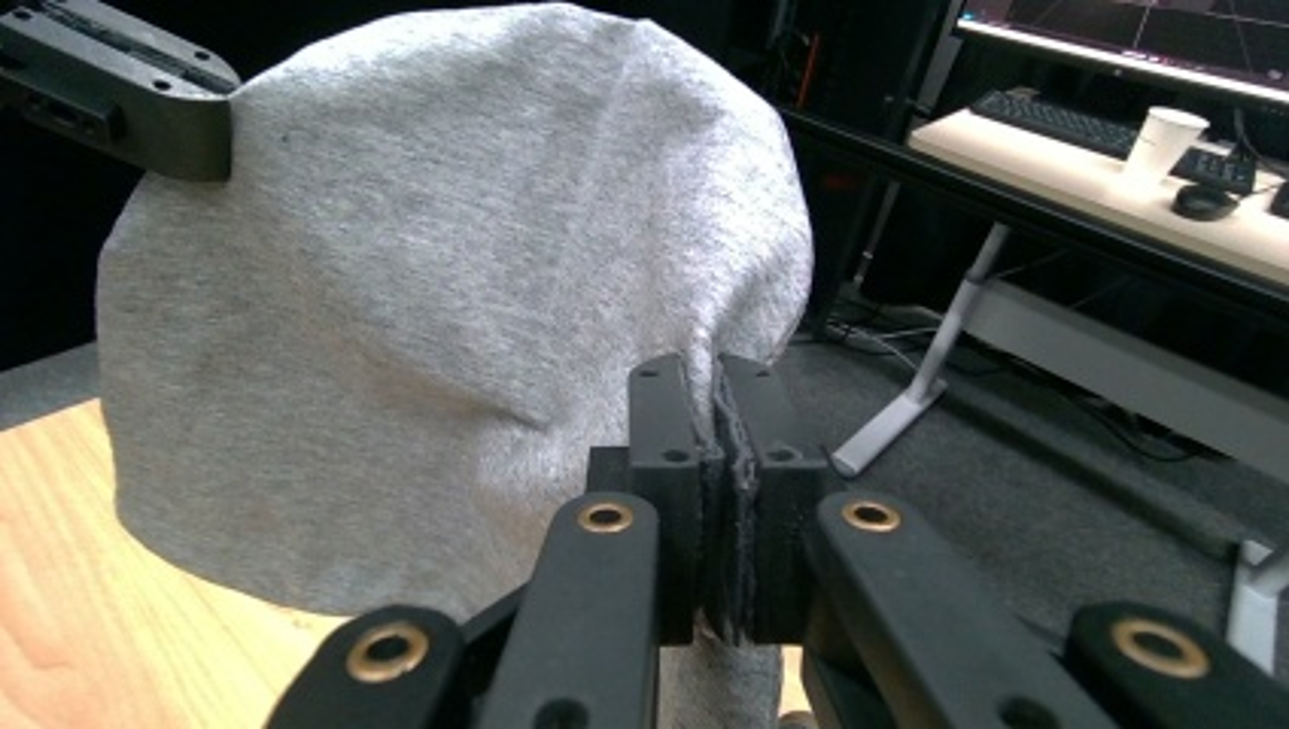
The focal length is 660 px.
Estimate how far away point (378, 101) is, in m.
0.152
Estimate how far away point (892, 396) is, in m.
1.669
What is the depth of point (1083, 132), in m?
1.085
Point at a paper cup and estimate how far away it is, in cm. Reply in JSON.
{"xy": [1162, 144], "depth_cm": 94.2}
